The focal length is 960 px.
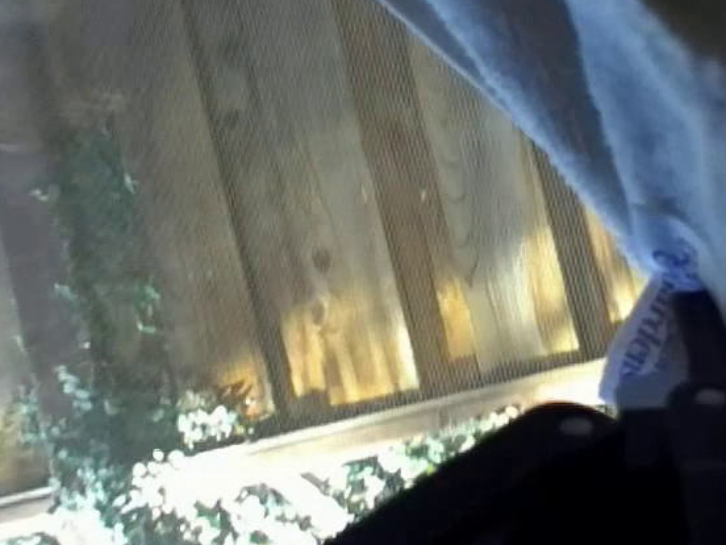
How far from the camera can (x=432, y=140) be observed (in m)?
1.595

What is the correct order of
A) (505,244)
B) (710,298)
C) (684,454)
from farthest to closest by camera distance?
(505,244) → (710,298) → (684,454)

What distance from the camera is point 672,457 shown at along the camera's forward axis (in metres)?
0.108

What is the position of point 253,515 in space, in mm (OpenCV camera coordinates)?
(-184, 427, 1796)

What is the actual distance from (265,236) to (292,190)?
3.78 inches

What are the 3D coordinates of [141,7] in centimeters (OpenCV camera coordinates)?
(-38.2, -47.1, 180.1)

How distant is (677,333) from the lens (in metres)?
0.147

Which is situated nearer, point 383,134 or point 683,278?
point 683,278

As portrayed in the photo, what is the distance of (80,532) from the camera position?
6.318ft

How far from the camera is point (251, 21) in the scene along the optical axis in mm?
1713

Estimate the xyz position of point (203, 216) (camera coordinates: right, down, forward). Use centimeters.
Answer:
(-27.2, -10.0, 178.3)

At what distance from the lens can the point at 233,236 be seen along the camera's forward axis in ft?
5.783

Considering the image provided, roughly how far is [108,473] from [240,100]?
72.0cm

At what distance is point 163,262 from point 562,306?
28.54 inches

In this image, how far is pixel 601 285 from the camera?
4.945ft

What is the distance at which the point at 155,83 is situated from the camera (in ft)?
5.914

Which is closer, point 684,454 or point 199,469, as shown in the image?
point 684,454

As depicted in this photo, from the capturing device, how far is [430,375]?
164.4 centimetres

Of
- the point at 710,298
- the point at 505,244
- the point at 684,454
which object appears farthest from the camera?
the point at 505,244

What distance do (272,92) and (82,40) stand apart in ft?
1.273

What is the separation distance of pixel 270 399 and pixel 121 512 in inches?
14.36

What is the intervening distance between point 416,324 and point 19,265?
0.771 meters
